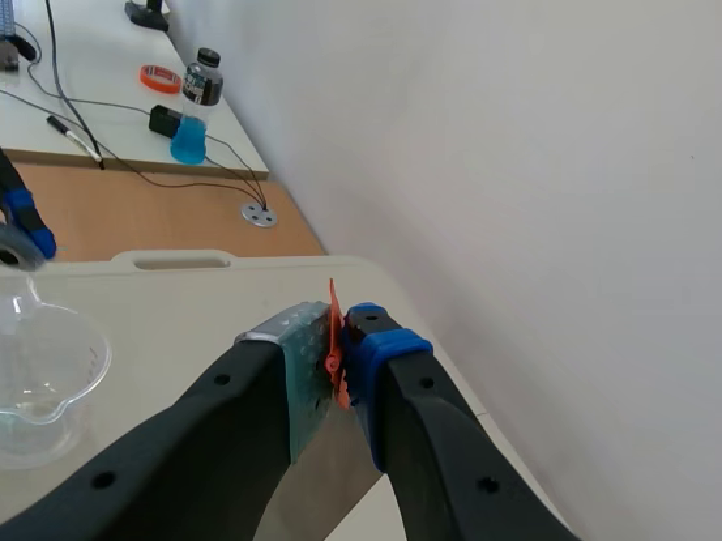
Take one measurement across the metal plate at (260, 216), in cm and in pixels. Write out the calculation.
Real size ≈ 7.4 cm
Opposite edges: (242, 208), (277, 222)
Size in the image = √((277 - 242)² + (222 - 208)²) = 38 px
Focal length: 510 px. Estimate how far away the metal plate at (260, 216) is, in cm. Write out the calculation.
Distance from the camera = focal length × real size / size in the image = 510 × 7.4 / 38 = 99.3 cm
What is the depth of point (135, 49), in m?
1.255
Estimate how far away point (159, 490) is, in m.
0.066
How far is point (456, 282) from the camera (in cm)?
79.5
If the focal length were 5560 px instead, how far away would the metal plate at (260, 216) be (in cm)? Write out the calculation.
Distance from the camera = focal length × real size / size in the image = 5560 × 7.4 / 38 = 1082.7 cm
